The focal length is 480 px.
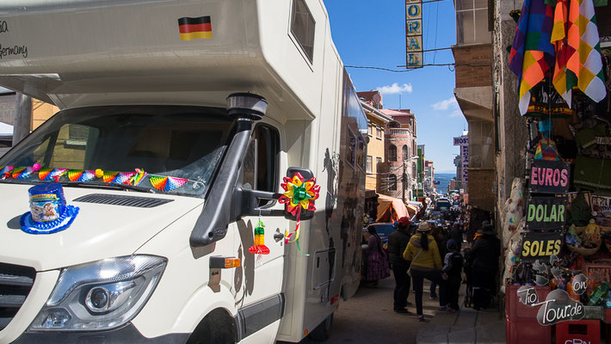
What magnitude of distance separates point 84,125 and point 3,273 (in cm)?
176

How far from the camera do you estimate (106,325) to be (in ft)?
7.49

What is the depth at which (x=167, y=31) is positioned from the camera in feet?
10.3

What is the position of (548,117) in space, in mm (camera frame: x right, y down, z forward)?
(2542, -571, 5066)

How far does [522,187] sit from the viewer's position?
555 cm

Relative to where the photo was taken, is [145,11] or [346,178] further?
[346,178]

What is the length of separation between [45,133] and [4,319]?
1930 millimetres

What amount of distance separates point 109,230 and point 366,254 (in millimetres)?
8992

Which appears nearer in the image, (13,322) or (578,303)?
(13,322)

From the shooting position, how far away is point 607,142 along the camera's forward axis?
5328mm

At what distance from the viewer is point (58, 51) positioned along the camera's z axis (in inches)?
134

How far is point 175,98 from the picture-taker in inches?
149

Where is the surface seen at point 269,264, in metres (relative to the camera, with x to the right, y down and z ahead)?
(-0.29, 0.75, 3.95)

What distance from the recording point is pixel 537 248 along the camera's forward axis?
482 centimetres

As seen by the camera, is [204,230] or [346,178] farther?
[346,178]

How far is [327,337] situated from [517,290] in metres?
2.47

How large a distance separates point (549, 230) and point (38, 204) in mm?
4563

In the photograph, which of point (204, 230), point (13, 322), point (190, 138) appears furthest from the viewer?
point (190, 138)

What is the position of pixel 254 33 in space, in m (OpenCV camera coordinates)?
(-0.32, -0.86, 3.01)

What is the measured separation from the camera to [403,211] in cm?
3041

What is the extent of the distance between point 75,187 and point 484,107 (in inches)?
689

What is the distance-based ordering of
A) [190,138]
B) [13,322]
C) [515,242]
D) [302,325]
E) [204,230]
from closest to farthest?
[13,322], [204,230], [190,138], [302,325], [515,242]

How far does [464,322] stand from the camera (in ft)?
23.5
